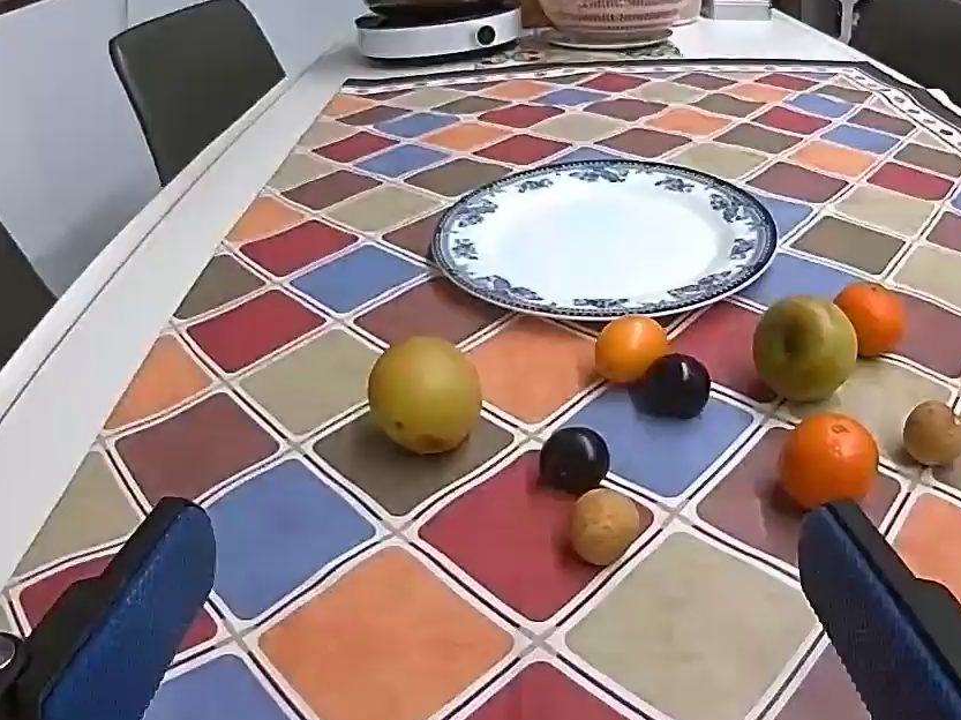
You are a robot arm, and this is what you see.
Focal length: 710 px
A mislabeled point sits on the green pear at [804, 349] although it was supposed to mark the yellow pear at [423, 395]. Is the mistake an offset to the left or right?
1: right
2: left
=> 1
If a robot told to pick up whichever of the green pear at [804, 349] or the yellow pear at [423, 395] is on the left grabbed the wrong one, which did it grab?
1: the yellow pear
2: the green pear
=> 2
